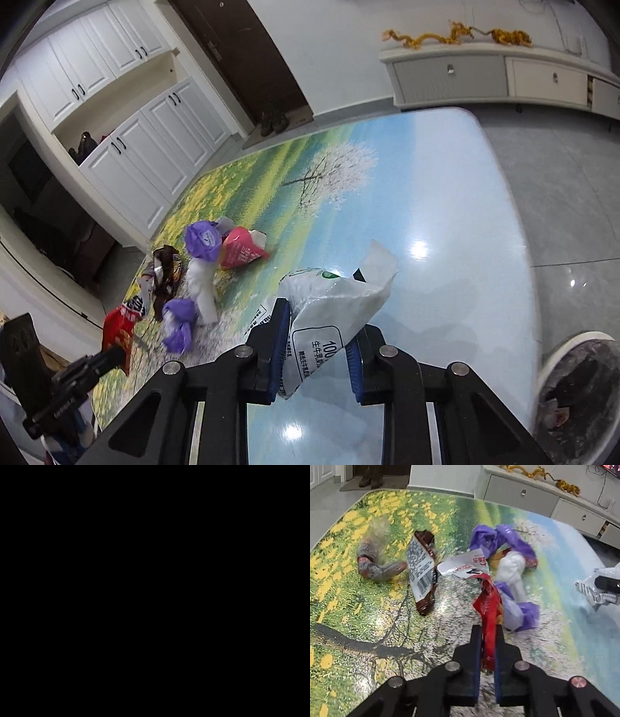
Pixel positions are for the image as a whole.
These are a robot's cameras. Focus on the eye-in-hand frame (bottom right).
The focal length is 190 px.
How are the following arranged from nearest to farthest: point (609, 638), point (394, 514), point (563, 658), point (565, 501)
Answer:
point (563, 658)
point (609, 638)
point (394, 514)
point (565, 501)

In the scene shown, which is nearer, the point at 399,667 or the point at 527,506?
the point at 399,667

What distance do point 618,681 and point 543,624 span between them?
13.8cm

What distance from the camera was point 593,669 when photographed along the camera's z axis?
0.547 ft

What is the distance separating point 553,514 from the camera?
130.5cm

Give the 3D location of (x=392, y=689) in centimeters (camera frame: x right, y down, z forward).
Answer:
(-3.2, 4.2, 6.7)

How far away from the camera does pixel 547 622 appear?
206 millimetres

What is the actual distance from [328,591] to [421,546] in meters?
0.129

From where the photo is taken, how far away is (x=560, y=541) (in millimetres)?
364

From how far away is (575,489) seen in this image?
123.2 centimetres

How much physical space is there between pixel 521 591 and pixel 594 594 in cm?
11.5

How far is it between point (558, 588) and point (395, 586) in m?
0.227

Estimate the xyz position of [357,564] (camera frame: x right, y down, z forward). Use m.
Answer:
(-0.145, -0.033, 0.215)

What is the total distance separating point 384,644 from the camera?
15.8 centimetres

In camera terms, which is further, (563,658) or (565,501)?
(565,501)

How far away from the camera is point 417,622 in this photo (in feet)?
0.590

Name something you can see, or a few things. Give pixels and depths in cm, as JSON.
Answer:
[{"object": "counter", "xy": [339, 619], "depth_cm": 16.1}, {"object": "red wrapper", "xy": [489, 607], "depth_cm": 12.6}, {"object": "brown wrapper", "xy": [422, 574], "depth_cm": 19.7}, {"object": "white-and-red wrapper", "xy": [464, 566], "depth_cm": 14.9}]

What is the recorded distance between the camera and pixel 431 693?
0.213ft
